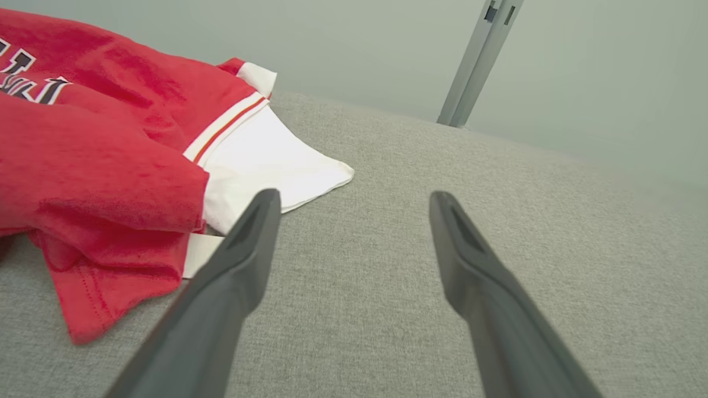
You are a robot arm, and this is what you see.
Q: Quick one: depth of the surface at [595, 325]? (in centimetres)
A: 26.2 cm
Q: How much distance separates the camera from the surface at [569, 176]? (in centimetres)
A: 44.8 cm
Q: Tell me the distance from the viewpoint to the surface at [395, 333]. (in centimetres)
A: 22.1 cm
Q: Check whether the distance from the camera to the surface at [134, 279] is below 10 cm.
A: No
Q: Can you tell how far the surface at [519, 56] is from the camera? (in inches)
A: 29.9 in
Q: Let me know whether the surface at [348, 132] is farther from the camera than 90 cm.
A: No
